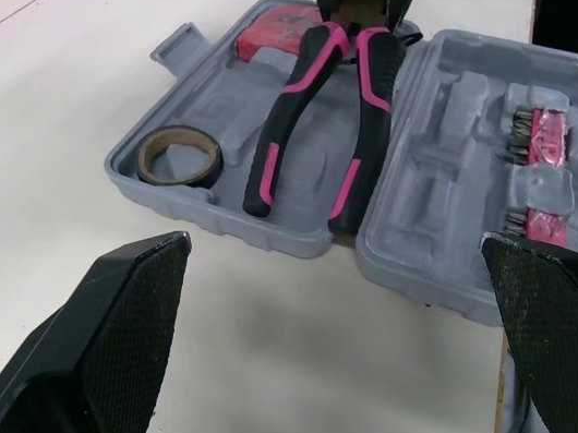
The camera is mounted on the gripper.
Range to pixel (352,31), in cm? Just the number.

22.0

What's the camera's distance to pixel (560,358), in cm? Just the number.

7.2

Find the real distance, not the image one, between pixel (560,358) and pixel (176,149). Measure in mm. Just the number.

204

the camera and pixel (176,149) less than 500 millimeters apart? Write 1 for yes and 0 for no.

1

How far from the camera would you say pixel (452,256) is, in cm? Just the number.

19.4

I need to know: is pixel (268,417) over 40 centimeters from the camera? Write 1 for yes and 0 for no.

0

